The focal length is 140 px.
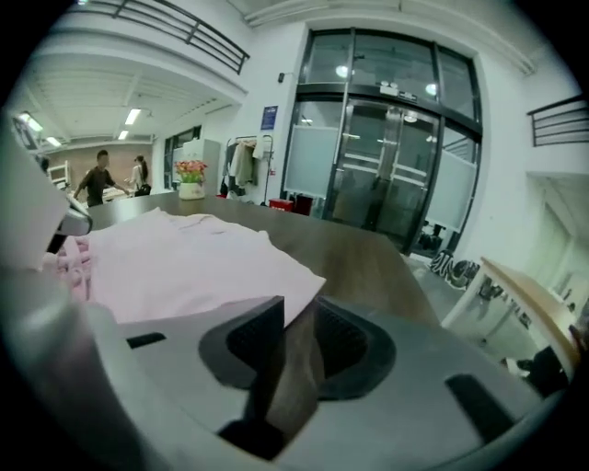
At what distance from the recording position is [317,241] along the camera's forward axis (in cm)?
33.1

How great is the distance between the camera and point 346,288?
0.187m

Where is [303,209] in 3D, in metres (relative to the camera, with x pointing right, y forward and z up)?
(0.138, 2.763, 0.423)

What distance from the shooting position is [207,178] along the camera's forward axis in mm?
2616

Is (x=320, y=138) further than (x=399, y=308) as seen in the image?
Yes

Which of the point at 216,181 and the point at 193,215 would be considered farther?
the point at 216,181

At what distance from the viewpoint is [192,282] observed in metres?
0.138

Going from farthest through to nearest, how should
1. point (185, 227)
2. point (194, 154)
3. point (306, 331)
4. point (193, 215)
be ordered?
1. point (194, 154)
2. point (193, 215)
3. point (185, 227)
4. point (306, 331)

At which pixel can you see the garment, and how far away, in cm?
(174, 267), 15.2 cm

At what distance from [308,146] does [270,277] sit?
2655mm

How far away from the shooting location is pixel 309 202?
265.7 cm

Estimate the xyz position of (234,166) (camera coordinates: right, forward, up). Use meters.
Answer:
(-0.998, 2.010, 1.018)

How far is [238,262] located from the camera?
0.194 metres

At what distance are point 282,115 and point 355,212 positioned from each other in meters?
2.105

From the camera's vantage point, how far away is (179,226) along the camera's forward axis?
0.267 m

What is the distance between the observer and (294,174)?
255.7 centimetres

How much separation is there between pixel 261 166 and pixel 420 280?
3086 mm

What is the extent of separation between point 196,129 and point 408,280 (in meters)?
5.442
